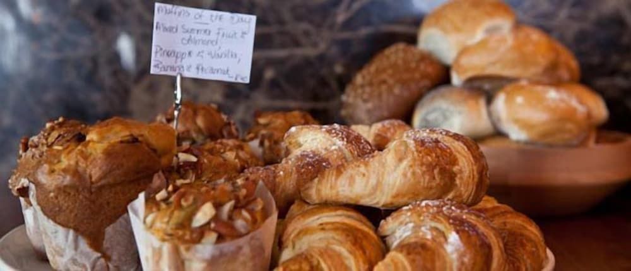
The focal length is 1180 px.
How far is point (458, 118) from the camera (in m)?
1.062
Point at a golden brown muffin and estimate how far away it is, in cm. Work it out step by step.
Pixel: (91, 170)
Edges: (14, 193), (175, 143)
Size in pixels = √((175 - 14)² + (193 - 143)²) = 169 px
Real size ≈ 10.0 cm
Depth = focal length · real size / size in pixels = 1180 · 10.0 / 169 = 69.8 cm
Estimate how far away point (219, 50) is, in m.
0.825
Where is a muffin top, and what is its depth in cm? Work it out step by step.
Pixel: (202, 210)
Edges: (145, 210), (264, 210)
Size in pixels = 264 - 145 = 119 px
Real size ≈ 6.6 cm
Depth = focal length · real size / size in pixels = 1180 · 6.6 / 119 = 65.4 cm
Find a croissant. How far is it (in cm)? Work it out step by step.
Pixel: (407, 174)
Edges: (301, 191), (485, 161)
Size in pixels = √((485 - 301)² + (191 - 161)²) = 186 px
Real size ≈ 11.4 cm
Depth = focal length · real size / size in pixels = 1180 · 11.4 / 186 = 72.3 cm
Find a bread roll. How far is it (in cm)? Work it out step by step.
Pixel: (517, 58)
Edges: (454, 60), (575, 58)
Size in pixels = √((575 - 454)² + (60 - 58)²) = 121 px
Real size ≈ 11.0 cm
Depth = focal length · real size / size in pixels = 1180 · 11.0 / 121 = 107.3 cm
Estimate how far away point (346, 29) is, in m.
1.261
